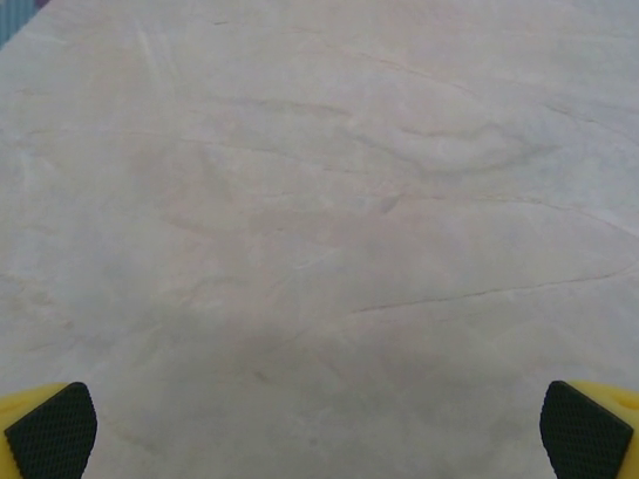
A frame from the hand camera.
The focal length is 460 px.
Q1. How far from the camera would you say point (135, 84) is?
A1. 10.0 in.

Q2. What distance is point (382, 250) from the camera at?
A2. 7.3 in.

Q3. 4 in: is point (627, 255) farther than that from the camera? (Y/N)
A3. Y.

